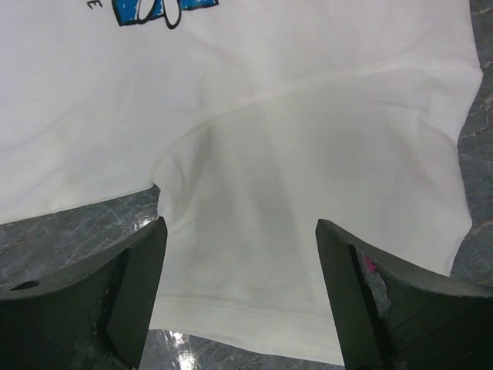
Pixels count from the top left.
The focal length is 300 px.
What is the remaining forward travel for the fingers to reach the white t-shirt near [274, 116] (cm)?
8.4 cm

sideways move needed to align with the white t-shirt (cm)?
right 2.2 cm

